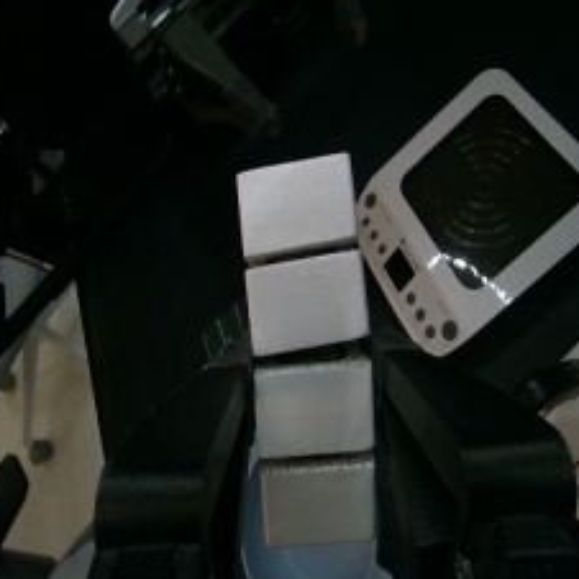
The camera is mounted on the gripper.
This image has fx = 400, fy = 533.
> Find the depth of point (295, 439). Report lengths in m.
0.115
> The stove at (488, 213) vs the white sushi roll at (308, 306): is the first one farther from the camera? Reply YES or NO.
YES.
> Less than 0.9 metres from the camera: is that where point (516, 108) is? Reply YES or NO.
YES.
